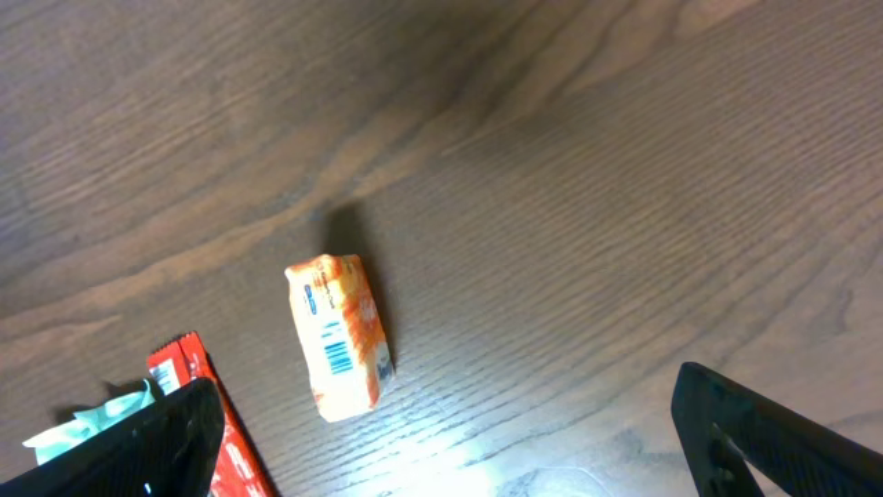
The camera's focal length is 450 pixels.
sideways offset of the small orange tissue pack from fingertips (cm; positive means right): -4.4
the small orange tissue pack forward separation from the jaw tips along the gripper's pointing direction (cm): 9.6
